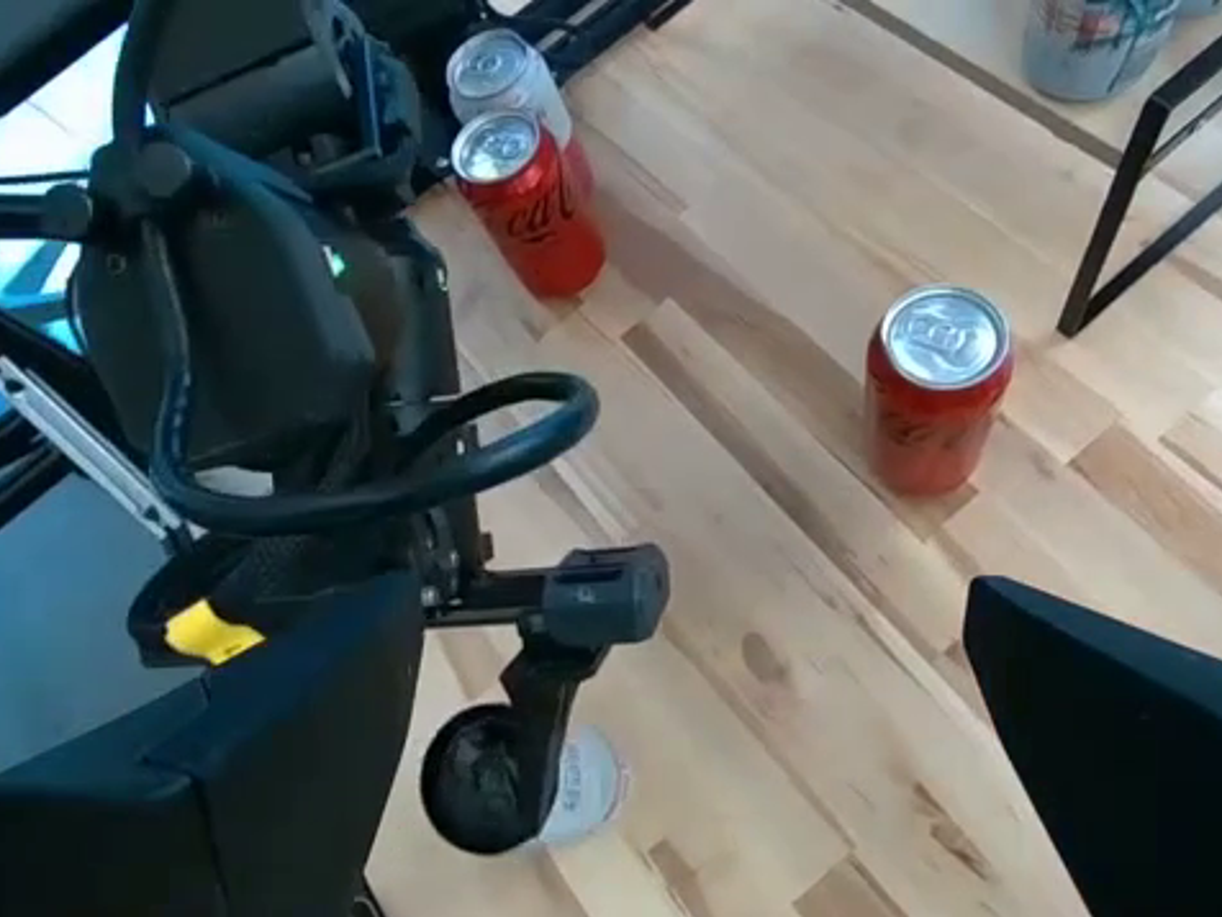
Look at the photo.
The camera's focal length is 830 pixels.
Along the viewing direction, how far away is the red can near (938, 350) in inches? 14.5 in.
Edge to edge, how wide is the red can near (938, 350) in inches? 2.4 in.
